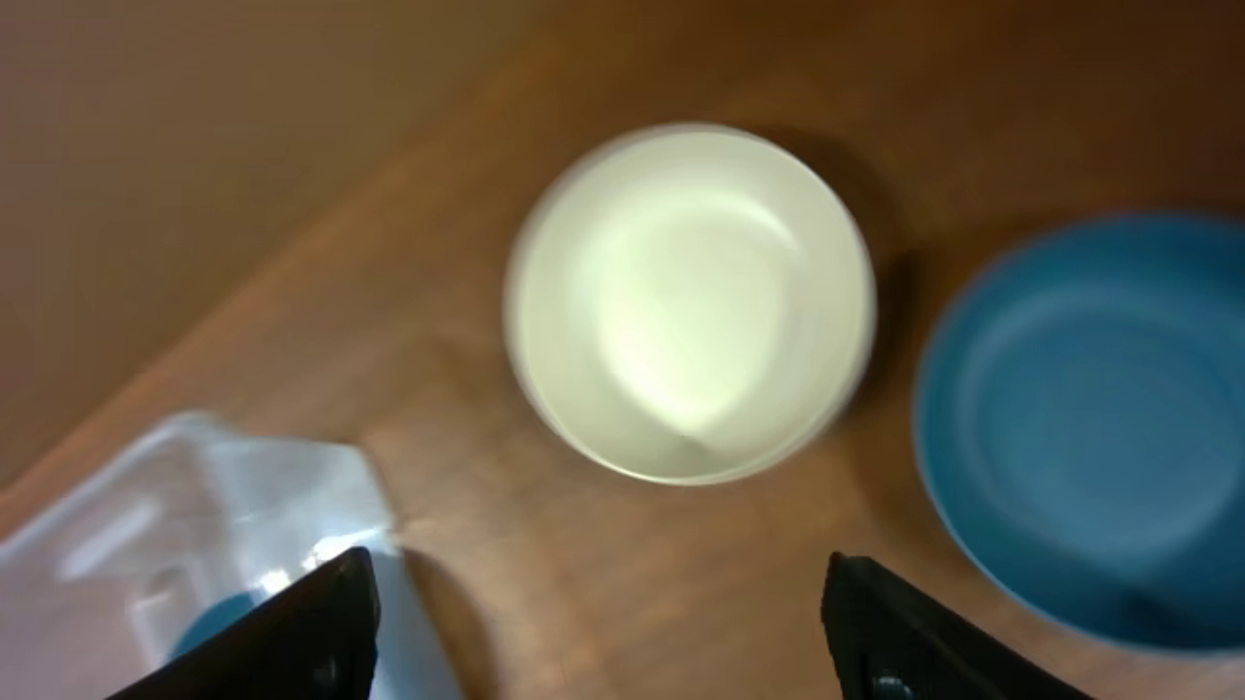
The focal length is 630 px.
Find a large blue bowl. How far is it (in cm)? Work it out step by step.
Location: (1078, 419)
Edges: (1079, 226), (1079, 629)
Size in pixels = 629 - 226 = 403 px
Actual size ≈ 19.9 cm
Distance = focal length * actual size / size in pixels = 630 * 19.9 / 403 = 31.1 cm
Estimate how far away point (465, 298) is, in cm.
44.8
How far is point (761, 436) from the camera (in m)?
0.374
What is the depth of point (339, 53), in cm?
37.6
